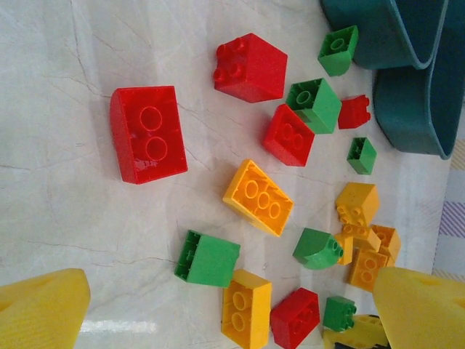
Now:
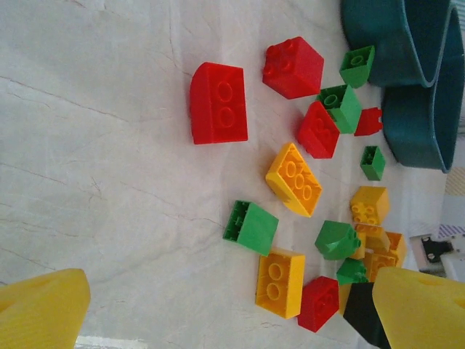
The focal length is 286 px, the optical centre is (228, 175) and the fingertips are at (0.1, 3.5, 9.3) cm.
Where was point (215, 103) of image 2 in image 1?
[139, 135]
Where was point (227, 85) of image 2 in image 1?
[154, 110]
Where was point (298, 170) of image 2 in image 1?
[261, 188]
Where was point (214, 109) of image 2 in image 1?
[137, 142]
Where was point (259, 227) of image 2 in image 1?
[214, 260]
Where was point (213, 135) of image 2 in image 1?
[137, 175]
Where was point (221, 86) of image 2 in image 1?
[145, 113]
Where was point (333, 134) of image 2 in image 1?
[306, 138]
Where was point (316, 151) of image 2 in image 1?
[287, 159]
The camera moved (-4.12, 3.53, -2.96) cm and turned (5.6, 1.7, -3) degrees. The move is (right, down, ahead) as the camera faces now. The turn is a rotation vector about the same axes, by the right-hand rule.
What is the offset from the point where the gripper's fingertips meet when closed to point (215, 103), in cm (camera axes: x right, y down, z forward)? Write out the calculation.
Same point in image 1: (139, 135)
Lens distortion: small
Without the rotation = (139, 135) rotated by (-5.6, -1.7, 3) degrees = (132, 158)
Parallax in x = 132 - 215 = -83 px
Pixels from centre = 132 - 228 = -96 px
Depth = (focal length * move right - pixels from centre * move ahead) / parallax = (286 * (-4.12) - (-96) * (-2.96)) / (-83) = (-1178.32 - 284.16) / (-83) = -1462.48 / (-83) = 17.6 cm
Right of the camera = (x - centre x) * depth / focal length = (215 - 228) * 17.6 / 286 = -0.8 cm
Down from the camera = (y - centre y) * depth / focal length = (103 - 175) * 17.6 / 286 = -4.4 cm
From the fingertips = (right, down, depth) - fingertips = (-0.8, -4.4, 17.6) - (0.1, 3.5, 9.3) = (-0.9, -7.9, 8.3) cm
Between the fingers? no
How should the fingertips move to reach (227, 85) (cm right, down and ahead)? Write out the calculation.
Same point in image 1: (154, 110)
Lens distortion: small
Without the rotation = (154, 110) rotated by (-5.6, -1.7, 3) degrees = (149, 135)
Parallax in x = 149 - 227 = -78 px
Pixels from centre = 149 - 228 = -79 px
Depth = (focal length * move right - pixels from centre * move ahead) / parallax = (286 * (-4.12) - (-79) * (-2.96)) / (-78) = (-1178.32 - 233.84) / (-78) = -1412.16 / (-78) = 18.1 cm
Right of the camera = (x - centre x) * depth / focal length = (227 - 228) * 18.1 / 286 = -0.1 cm
Down from the camera = (y - centre y) * depth / focal length = (85 - 175) * 18.1 / 286 = -5.7 cm
From the fingertips = (right, down, depth) - fingertips = (-0.1, -5.7, 18.1) - (0.1, 3.5, 9.3) = (-0.2, -9.2, 8.8) cm
Between the fingers? no
